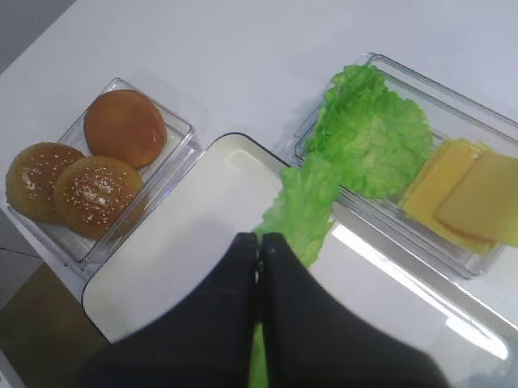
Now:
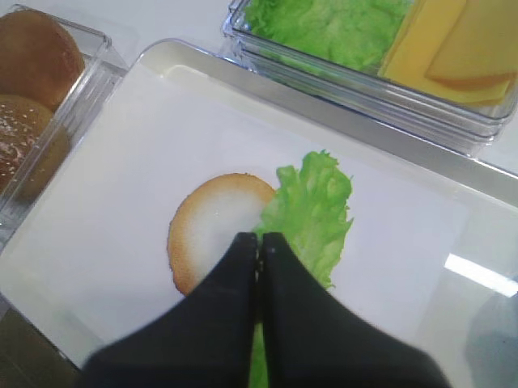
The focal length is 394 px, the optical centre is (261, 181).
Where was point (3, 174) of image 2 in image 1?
[99, 222]
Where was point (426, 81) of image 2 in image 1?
[433, 220]
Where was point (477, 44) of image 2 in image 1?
[474, 204]
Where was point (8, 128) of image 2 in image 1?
[107, 187]
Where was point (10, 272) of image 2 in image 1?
[93, 299]
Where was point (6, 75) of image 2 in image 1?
[105, 138]
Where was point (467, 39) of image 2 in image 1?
[467, 197]
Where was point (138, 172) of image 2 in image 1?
[201, 236]
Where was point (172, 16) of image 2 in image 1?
[240, 105]
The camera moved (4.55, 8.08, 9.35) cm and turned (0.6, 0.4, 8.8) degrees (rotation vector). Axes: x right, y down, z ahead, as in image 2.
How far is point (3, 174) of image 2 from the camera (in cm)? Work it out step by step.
Same point in image 1: (99, 222)
Lens distortion: small
Corrected for the turn = (99, 222) rotated by (-0.6, -0.4, -8.8) degrees = (104, 251)
Disparity in x = 104 - 3 = 101 px
Pixels from centre = 104 - 261 = -157 px
Depth = (focal length * move right - pixels from centre * move ahead) / disparity = (394 * 4.55 - (-157) * 9.35) / 101 = (1792.7 - (-1467.95)) / 101 = 3260.65 / 101 = 32.3 cm
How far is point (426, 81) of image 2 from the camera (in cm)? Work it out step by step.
Same point in image 1: (433, 220)
Lens distortion: small
Corrected for the turn = (433, 220) rotated by (-0.6, -0.4, -8.8) degrees = (434, 198)
Disparity in y = 198 - 81 = 117 px
Pixels from centre = 198 - 181 = 17 px
Depth = (focal length * move down - pixels from centre * move ahead) / disparity = (394 * 8.08 - 17 * 9.35) / 117 = (3183.52 - 158.95) / 117 = 3024.57 / 117 = 25.9 cm
